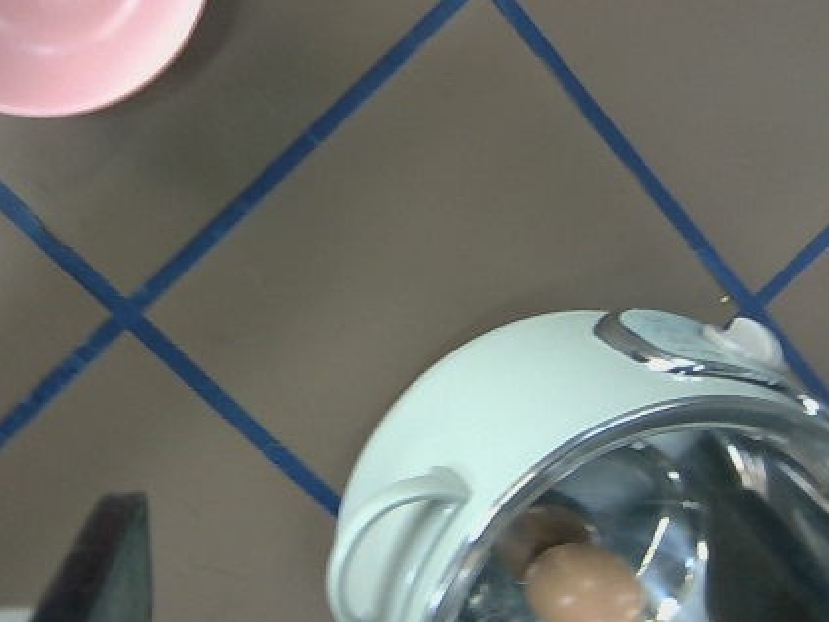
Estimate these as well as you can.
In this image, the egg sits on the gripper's right.
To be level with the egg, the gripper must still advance 245 mm.
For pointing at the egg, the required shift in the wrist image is down.
